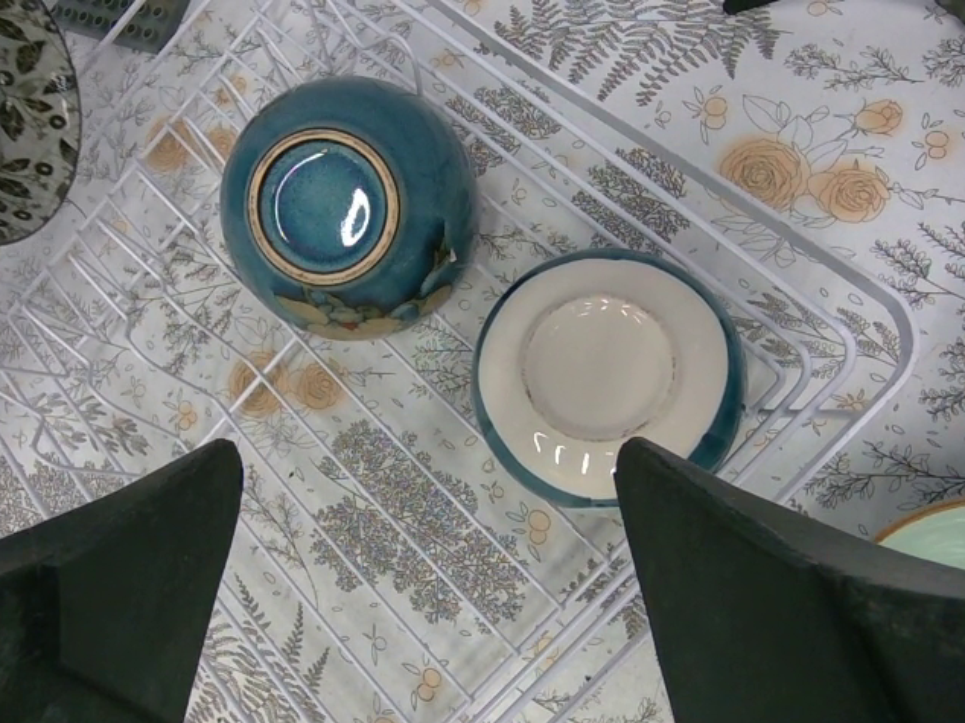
Query: What distance is the blue-rimmed bowl @ (611,350) from the camera at?
A. 0.145 m
B. 0.393 m
C. 0.239 m
Result: C. 0.239 m
Query: How wide is the teal bowl @ (350,194), for grasping purposes?
A. 0.052 m
B. 0.108 m
Result: B. 0.108 m
Query: Estimate the distance that separates the dish rack @ (113,356) and the teal bowl @ (350,194).
A. 0.246 m
B. 0.163 m
Result: A. 0.246 m
